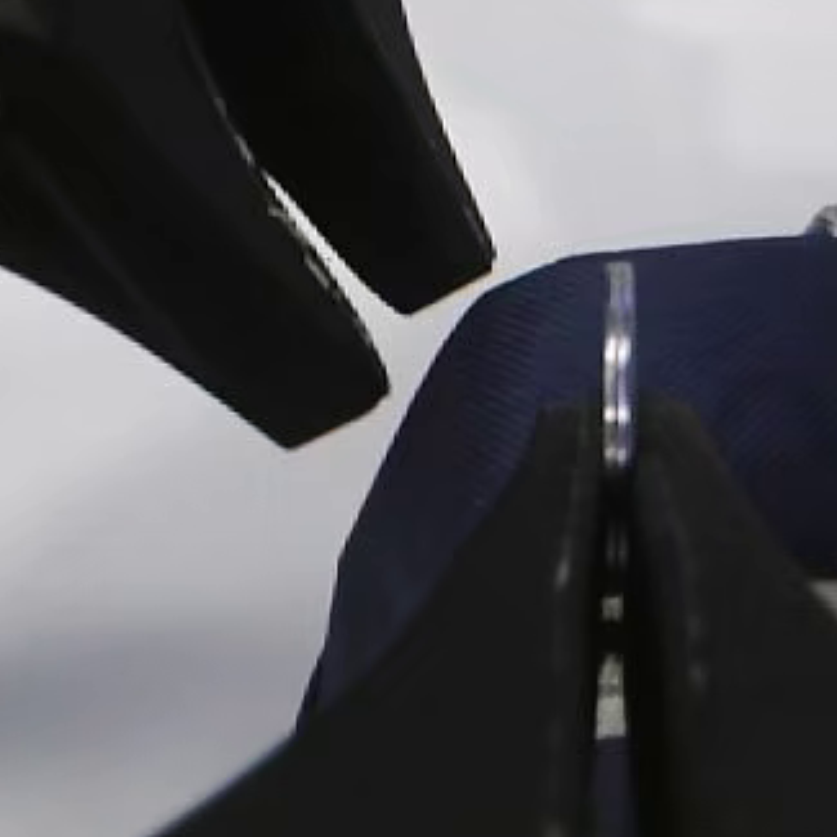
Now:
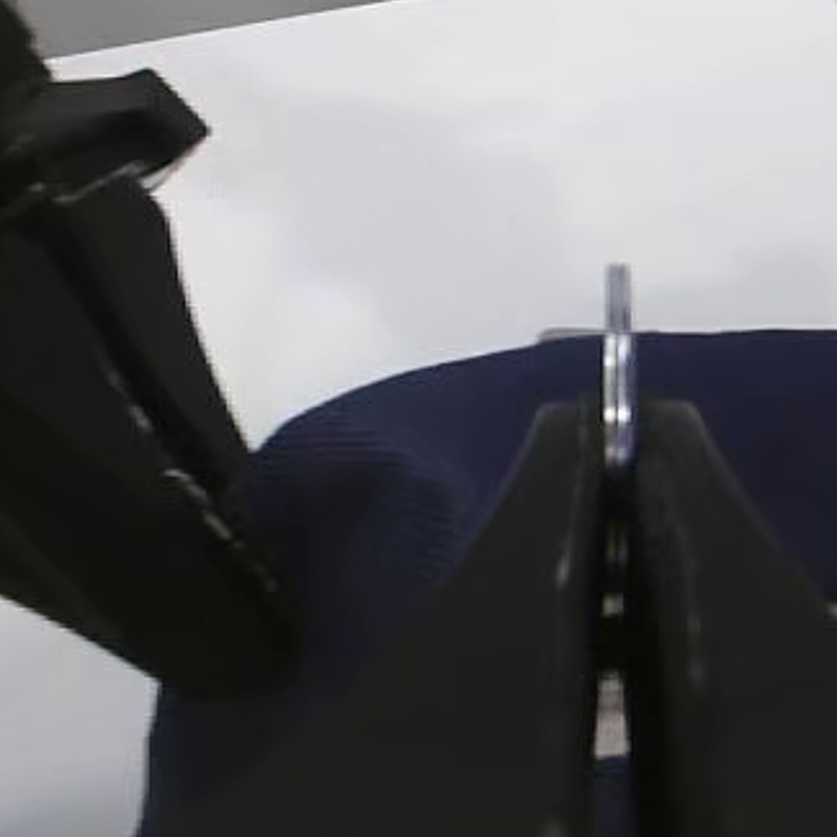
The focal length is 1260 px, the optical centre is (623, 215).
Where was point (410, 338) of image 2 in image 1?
[558, 222]
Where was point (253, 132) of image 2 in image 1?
out of view
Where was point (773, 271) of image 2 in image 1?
out of view
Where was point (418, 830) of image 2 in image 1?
on the gripper
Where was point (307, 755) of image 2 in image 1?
on the gripper
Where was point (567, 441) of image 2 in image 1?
on the gripper
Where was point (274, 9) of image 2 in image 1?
out of view
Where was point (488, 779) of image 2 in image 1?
on the gripper
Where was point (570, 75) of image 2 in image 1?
out of view
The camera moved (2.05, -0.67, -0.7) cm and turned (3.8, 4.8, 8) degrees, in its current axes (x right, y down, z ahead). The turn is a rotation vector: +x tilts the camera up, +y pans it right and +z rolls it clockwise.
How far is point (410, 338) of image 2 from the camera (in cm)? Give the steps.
In image 1: (558, 222)
Lens distortion: small
Corrected for the turn = (558, 222) rotated by (-3.8, -4.8, -8) degrees = (459, 322)
Shift in x = 459 − 410 = 49 px
Pixels from centre = 459 − 623 = -164 px
Depth = (focal length × move right − pixels from centre × move ahead) / shift = (1260 × 2.05 − (-164) × (-0.7)) / 49 = (2583 − 114.8) / 49 = 2468.2 / 49 = 50.4 cm
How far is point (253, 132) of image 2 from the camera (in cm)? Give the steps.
In image 1: out of view, so can't triangulate
Depth by eye ≈ 60.9 cm
